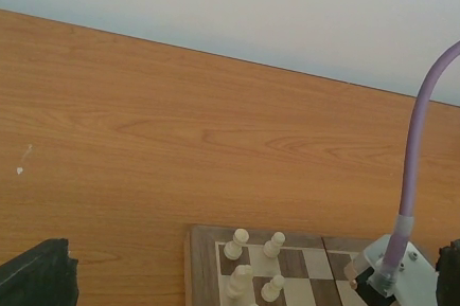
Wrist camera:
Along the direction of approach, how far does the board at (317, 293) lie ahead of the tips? 21.4 cm.
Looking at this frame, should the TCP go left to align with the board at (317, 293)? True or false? False.
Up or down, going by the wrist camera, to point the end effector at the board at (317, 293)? Down.
